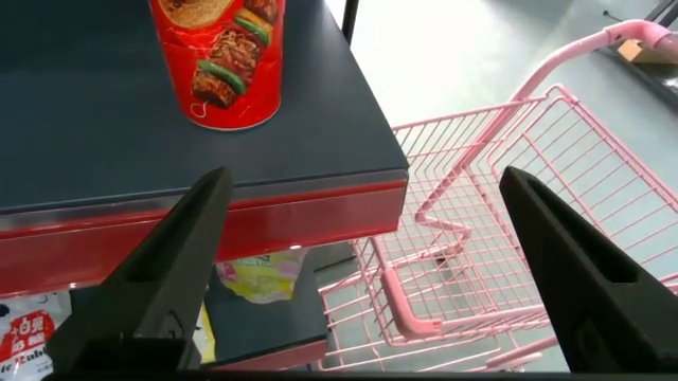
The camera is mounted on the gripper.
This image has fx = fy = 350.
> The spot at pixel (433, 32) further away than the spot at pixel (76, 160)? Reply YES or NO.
YES.
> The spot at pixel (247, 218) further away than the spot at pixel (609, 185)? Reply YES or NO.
NO.
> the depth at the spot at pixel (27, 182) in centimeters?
18 cm.
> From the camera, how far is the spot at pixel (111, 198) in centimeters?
18 cm.
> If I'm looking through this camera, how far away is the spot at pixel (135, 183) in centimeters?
19 cm.
